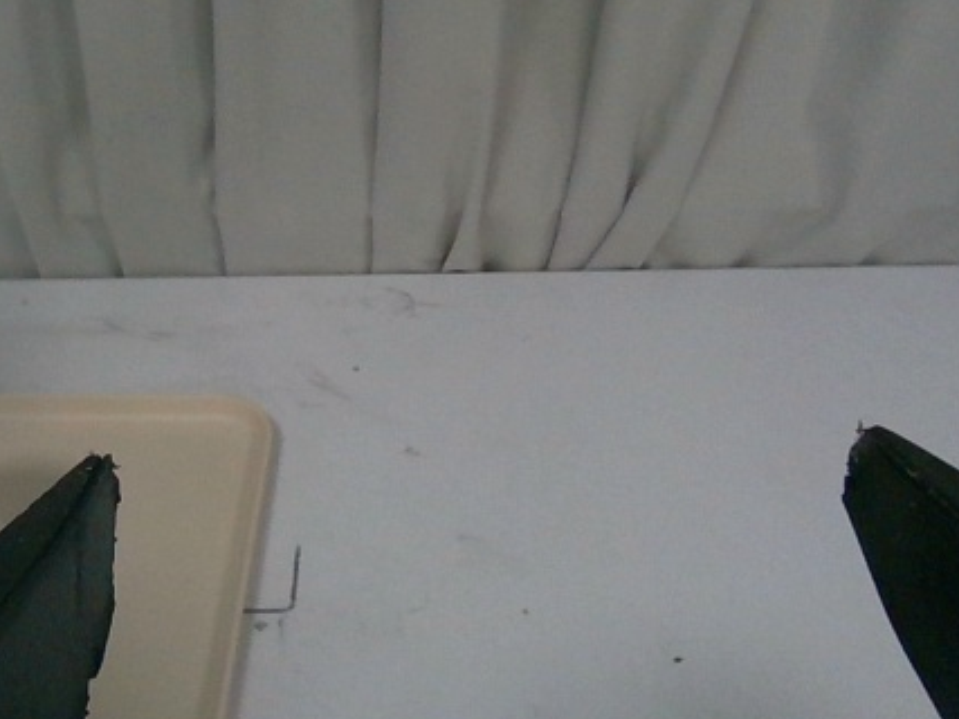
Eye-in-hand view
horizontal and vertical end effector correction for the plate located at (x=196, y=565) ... 93 mm to the left, 268 mm down
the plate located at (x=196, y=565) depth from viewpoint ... 424 mm
